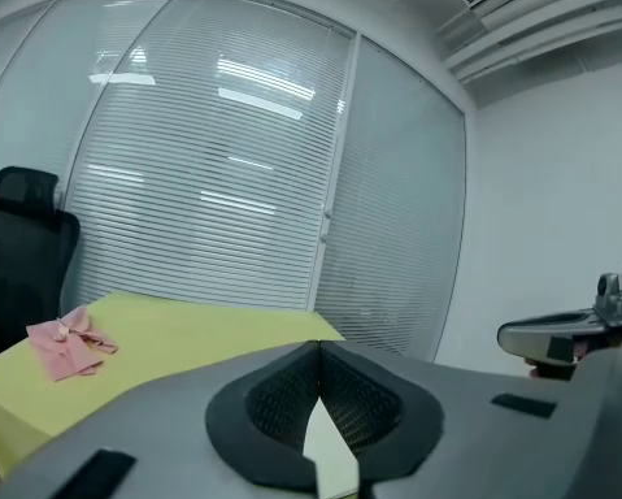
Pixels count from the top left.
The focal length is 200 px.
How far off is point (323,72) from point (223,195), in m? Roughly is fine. Approximately 0.78 m
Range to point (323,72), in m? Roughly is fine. Approximately 0.76 m
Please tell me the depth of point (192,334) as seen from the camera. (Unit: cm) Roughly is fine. Approximately 43 cm
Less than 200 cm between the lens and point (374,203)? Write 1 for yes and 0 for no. 1
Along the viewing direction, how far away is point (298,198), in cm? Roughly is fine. Approximately 77 cm
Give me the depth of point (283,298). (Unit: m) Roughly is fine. Approximately 0.77 m
